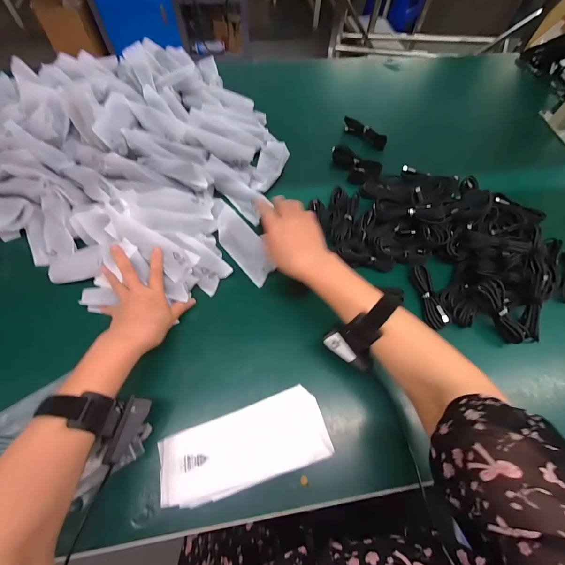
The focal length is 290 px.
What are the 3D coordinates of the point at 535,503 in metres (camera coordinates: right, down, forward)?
(0.168, 0.147, 0.190)

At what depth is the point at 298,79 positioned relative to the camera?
1698mm

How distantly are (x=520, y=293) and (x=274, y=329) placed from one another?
0.409m

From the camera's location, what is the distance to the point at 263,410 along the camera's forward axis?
1.253ft

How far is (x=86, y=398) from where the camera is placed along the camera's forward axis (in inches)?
11.34

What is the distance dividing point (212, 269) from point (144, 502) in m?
0.312

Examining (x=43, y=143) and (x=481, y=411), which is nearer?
(x=481, y=411)

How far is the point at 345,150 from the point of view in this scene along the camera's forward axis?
608mm

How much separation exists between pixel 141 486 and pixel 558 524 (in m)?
0.399

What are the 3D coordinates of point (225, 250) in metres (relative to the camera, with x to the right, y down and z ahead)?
(-0.104, -0.058, 0.515)

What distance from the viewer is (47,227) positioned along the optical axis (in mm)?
479

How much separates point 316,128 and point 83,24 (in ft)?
4.834

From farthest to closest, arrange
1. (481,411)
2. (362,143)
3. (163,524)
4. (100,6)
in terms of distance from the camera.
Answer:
(100,6), (362,143), (163,524), (481,411)

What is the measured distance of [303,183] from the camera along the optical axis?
213.9 cm

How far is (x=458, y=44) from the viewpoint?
6.561 feet

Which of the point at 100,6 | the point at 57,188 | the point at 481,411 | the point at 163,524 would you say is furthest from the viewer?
the point at 100,6

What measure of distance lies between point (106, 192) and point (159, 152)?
119 millimetres

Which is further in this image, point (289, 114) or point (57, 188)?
point (289, 114)

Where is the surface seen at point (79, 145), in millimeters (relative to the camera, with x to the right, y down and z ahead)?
(-377, -254, 530)

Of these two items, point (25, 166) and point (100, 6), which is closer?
point (25, 166)

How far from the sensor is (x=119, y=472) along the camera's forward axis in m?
0.356

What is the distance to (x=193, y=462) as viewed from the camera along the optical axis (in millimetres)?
347

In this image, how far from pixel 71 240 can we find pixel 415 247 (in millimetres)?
582
